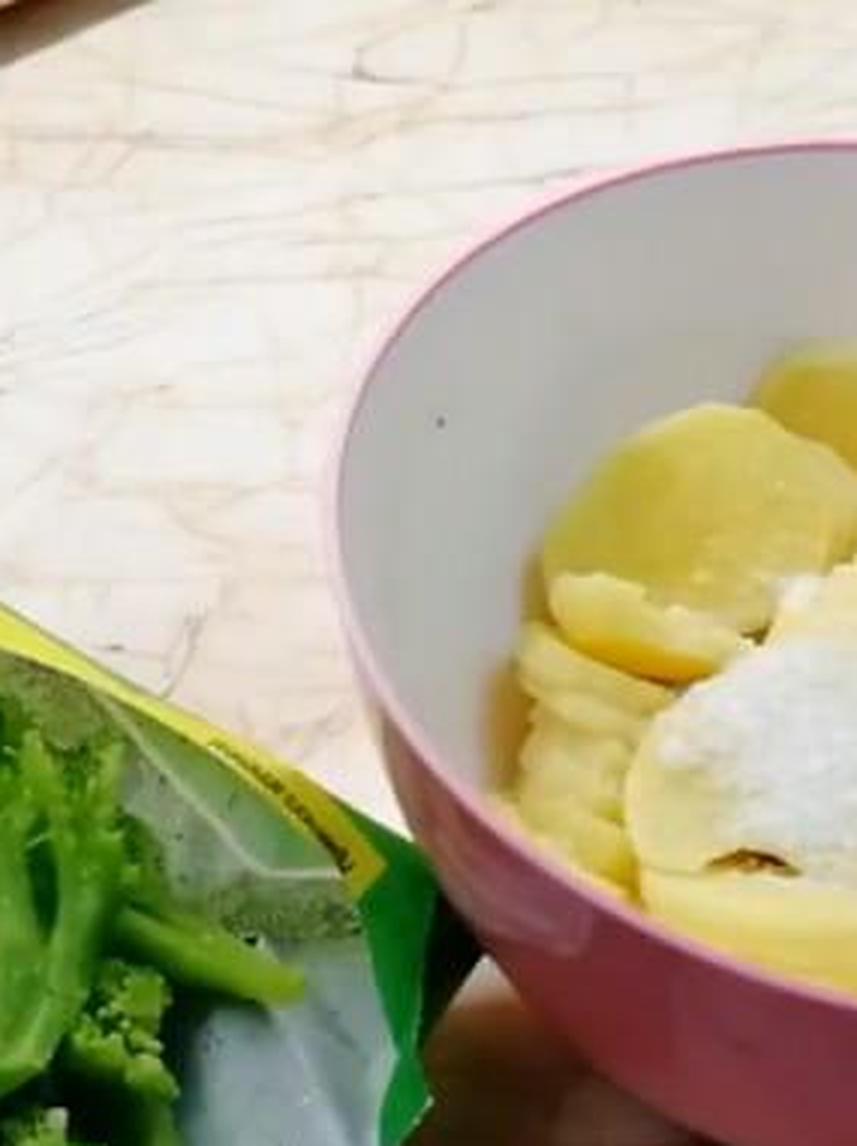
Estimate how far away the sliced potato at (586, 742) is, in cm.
59.0
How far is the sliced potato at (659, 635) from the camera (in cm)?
60.2
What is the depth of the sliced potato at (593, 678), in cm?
60.0
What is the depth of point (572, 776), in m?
0.586
